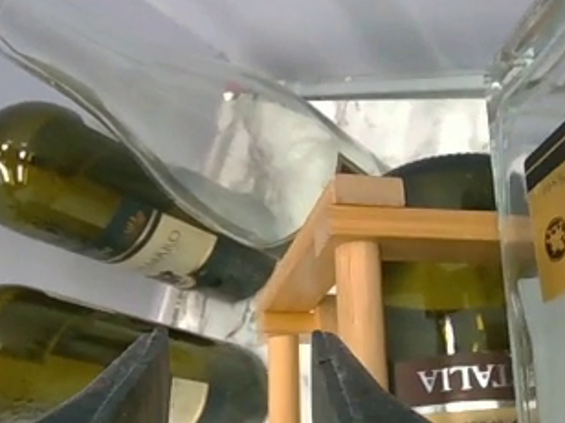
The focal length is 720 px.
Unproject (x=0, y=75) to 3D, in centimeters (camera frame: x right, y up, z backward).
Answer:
(-18.1, 8.7, -46.3)

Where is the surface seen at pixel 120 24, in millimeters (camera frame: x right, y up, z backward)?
(-119, 137, -534)

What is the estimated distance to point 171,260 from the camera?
17.46 inches

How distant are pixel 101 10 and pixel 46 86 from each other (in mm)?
74

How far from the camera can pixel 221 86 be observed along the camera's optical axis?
0.325 meters

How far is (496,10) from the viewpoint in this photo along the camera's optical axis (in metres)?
0.451

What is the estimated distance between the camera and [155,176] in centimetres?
34.8

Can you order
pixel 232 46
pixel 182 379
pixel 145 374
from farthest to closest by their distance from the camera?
pixel 232 46
pixel 182 379
pixel 145 374

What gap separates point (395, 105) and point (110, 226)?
213 millimetres

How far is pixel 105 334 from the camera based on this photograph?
1.237ft

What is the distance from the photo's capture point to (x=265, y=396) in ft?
1.551

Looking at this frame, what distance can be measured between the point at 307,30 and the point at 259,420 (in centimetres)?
28.0

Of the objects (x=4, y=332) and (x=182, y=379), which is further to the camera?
(x=182, y=379)

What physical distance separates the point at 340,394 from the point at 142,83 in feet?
0.730

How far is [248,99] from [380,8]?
0.622 ft

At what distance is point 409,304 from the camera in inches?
8.05

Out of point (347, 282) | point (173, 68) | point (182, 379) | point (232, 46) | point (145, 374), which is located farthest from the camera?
point (232, 46)

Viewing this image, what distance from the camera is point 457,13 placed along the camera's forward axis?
466 millimetres

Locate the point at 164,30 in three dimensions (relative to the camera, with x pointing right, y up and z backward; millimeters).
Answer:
(-92, 141, -567)

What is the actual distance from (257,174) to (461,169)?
15.3 cm

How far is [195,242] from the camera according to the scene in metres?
0.447

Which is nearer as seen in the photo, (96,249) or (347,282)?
(347,282)

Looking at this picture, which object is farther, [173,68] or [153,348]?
[173,68]
